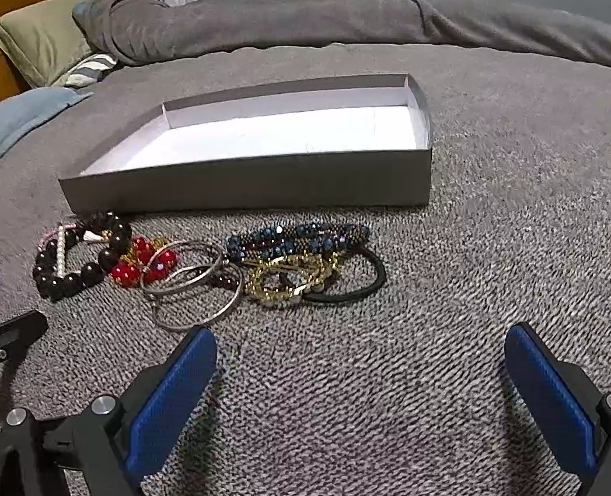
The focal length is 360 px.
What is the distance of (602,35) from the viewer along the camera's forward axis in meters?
0.48

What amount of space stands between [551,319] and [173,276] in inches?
7.20

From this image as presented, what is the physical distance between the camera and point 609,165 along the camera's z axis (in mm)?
205

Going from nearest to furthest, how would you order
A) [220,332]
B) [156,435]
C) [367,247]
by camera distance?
[156,435], [220,332], [367,247]

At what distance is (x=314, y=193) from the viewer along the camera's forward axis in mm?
212

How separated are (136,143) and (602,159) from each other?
45.4 centimetres

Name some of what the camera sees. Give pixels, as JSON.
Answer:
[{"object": "black band", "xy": [370, 282]}]

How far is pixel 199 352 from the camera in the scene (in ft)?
0.35

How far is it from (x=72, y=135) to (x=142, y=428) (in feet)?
2.00

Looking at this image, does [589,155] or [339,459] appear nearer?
[339,459]

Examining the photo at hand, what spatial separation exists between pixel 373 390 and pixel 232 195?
0.15 m

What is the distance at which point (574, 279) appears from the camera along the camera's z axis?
0.13 meters

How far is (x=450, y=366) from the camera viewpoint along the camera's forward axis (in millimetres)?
116

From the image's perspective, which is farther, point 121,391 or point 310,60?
point 310,60

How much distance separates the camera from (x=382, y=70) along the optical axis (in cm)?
48.4

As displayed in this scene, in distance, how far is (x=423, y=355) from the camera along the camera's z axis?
12.2 centimetres

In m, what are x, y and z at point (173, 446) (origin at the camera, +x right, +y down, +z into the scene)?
(-0.036, 0.052, 0.080)

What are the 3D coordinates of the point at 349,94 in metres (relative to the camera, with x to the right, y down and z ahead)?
(0.043, -0.160, 0.348)
